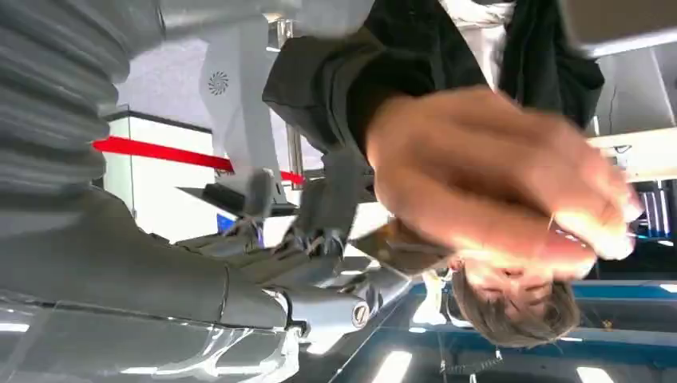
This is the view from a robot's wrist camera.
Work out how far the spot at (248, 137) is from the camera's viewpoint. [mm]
roughly 1266 mm

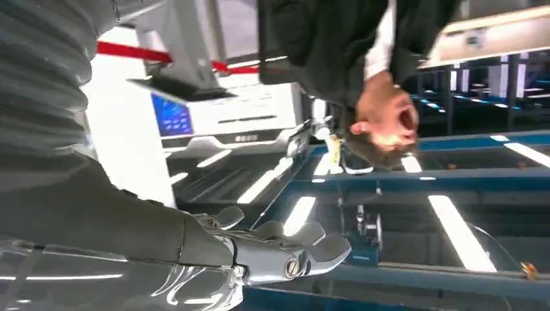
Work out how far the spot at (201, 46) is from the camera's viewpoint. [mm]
roughly 1227 mm

